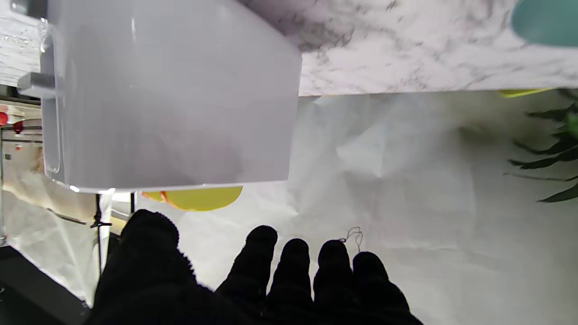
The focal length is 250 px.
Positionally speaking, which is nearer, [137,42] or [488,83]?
[137,42]

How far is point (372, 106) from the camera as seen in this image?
2.607 feet

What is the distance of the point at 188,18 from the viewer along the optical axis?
6.61 inches

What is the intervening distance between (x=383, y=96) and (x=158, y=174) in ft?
2.510

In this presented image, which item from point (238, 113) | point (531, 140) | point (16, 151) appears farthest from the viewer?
point (16, 151)

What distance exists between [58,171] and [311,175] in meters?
0.756

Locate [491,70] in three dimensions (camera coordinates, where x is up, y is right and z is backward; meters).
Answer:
(0.137, 0.279, -0.327)

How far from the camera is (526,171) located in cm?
58.3

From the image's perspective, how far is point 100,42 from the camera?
139 mm

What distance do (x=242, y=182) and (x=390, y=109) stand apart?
67.6 cm

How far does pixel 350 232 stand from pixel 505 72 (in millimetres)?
557

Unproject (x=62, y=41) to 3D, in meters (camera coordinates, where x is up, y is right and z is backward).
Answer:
(0.076, -0.128, -0.140)

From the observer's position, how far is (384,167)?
0.767 metres

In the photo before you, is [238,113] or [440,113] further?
[440,113]

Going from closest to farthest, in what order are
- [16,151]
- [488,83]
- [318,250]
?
[488,83]
[318,250]
[16,151]

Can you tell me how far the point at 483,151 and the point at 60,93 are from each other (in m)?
0.816

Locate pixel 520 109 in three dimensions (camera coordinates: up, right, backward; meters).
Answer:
(0.160, 0.596, -0.612)

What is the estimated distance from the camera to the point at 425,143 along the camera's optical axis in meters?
0.708

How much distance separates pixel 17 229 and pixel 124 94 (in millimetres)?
2784

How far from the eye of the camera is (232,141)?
21.4 centimetres

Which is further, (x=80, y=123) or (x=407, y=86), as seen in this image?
(x=407, y=86)

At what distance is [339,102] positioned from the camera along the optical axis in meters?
0.836

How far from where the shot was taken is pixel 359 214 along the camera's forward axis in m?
0.776
